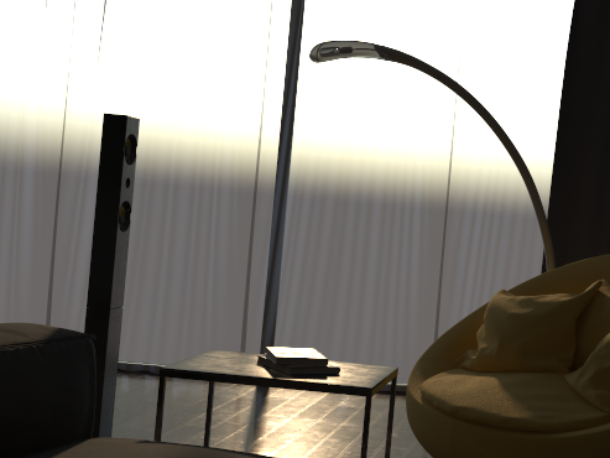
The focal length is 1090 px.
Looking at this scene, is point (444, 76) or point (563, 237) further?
point (563, 237)

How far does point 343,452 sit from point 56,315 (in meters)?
2.45

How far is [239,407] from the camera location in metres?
5.66

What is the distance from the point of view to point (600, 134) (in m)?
5.81

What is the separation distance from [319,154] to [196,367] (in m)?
3.31

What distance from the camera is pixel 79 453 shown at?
2.70 m

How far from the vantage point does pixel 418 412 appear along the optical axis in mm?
4246

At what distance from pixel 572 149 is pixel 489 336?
1753 millimetres

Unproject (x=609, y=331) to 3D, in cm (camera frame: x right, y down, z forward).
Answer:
(119, 41, 417)

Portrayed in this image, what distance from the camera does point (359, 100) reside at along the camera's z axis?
6.34 m

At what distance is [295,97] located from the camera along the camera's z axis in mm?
6335

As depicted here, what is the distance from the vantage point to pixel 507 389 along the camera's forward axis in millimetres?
4032

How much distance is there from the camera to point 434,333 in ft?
20.7

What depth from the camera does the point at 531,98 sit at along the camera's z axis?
6162 mm

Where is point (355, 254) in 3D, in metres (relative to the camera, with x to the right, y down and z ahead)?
(0.29, 0.15, 6.39)

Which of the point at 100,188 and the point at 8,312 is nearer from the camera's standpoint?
the point at 100,188

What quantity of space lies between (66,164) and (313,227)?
1427 mm

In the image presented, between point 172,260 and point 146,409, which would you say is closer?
point 146,409

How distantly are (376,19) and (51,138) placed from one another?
196cm

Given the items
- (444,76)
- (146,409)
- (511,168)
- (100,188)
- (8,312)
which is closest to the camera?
(100,188)

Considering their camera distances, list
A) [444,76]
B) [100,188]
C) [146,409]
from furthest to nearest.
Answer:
1. [146,409]
2. [444,76]
3. [100,188]

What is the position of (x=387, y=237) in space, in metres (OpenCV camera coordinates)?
(0.47, 0.05, 6.33)

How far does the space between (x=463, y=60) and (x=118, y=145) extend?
3.25 metres
